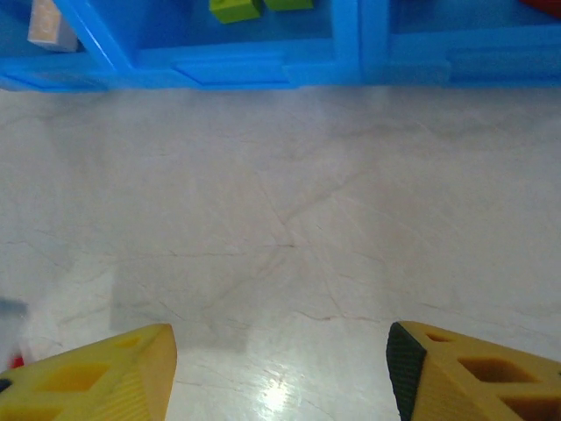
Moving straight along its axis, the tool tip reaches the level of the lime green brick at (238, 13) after 8 inches.
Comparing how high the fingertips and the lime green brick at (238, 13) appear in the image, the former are lower.
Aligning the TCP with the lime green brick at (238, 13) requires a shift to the left.
